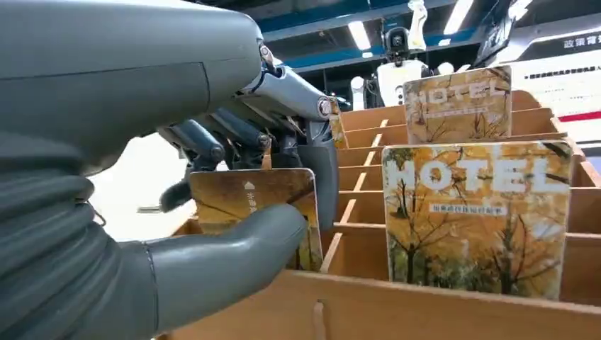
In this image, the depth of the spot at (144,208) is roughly 63.8 centimetres.
